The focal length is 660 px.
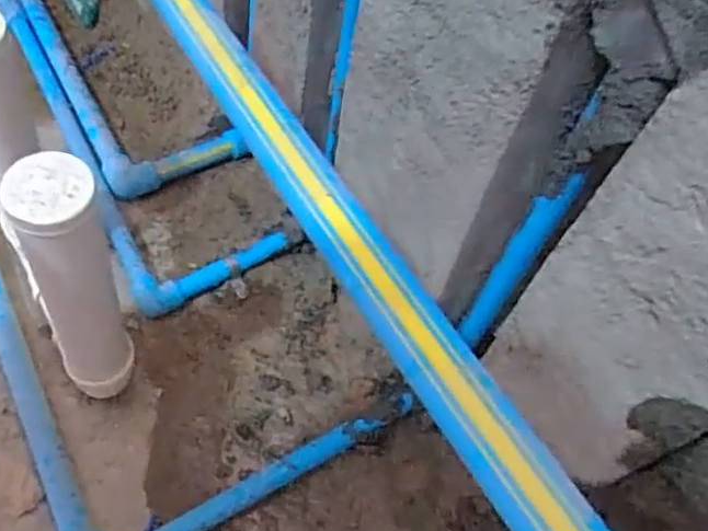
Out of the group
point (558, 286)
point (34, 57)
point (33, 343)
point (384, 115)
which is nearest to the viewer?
point (558, 286)

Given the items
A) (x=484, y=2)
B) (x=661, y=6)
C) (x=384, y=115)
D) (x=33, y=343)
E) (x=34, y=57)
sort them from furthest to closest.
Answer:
(x=34, y=57)
(x=33, y=343)
(x=384, y=115)
(x=484, y=2)
(x=661, y=6)

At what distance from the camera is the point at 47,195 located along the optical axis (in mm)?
348

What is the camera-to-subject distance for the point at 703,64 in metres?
0.27

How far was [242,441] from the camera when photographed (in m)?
0.60

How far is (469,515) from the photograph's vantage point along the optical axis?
57.9 centimetres

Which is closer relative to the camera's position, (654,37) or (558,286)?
(654,37)

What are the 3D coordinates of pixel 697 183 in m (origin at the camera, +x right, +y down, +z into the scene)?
(0.145, -0.035, 0.294)

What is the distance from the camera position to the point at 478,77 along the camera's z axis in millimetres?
378

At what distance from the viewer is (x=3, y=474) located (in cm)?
54.3

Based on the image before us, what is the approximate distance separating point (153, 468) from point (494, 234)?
0.36 metres

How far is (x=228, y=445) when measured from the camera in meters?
0.59

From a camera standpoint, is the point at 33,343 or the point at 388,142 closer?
the point at 388,142

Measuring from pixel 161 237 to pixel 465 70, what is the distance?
0.43m

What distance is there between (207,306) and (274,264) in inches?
3.29

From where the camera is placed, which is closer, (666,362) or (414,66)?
(666,362)

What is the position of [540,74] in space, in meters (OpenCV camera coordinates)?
(0.094, -0.097, 0.342)

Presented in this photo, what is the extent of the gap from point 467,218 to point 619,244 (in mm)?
113

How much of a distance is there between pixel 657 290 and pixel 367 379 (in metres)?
0.34

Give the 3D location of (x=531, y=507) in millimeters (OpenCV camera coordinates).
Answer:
(55, 76, 216)

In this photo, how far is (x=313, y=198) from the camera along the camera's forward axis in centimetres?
26.7

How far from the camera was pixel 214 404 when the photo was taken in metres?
0.61

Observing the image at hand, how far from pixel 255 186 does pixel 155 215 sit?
11.6 centimetres
